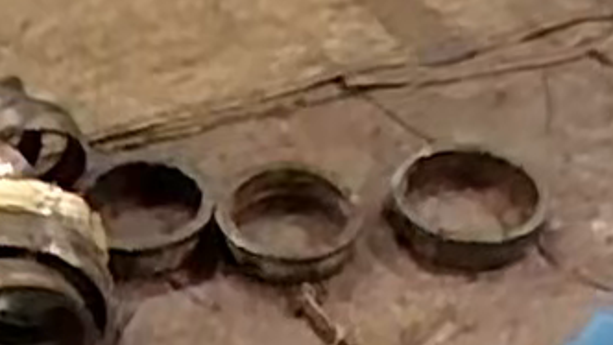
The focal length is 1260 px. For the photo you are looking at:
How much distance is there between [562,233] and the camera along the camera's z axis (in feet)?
3.67

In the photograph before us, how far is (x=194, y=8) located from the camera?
1.28 meters

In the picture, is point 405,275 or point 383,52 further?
point 383,52

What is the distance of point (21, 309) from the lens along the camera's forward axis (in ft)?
3.36

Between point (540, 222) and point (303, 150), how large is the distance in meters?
0.22

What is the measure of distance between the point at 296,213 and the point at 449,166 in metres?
0.15

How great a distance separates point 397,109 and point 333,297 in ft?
0.75

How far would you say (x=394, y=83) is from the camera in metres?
1.23

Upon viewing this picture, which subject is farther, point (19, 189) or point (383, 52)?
point (383, 52)

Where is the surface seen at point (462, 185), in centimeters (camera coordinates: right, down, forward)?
(14.2, 1.2, 114.8)

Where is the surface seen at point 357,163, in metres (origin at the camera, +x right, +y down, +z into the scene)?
(0.046, -0.008, 1.152)

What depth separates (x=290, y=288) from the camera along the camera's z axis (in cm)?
106.6

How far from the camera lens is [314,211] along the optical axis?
1128 mm

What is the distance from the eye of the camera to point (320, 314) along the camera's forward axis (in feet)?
3.44

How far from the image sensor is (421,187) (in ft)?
3.74

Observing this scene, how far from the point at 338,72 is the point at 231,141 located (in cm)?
13.0

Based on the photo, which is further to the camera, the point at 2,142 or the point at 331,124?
the point at 331,124

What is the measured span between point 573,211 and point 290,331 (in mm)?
290

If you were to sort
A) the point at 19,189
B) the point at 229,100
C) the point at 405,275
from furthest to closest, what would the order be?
the point at 229,100 > the point at 405,275 > the point at 19,189

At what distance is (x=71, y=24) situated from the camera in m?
1.28

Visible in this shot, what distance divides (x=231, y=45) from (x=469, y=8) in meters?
0.24

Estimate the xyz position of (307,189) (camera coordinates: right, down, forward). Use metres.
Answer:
(0.001, 0.015, 1.134)

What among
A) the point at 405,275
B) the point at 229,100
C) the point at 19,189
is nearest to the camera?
the point at 19,189
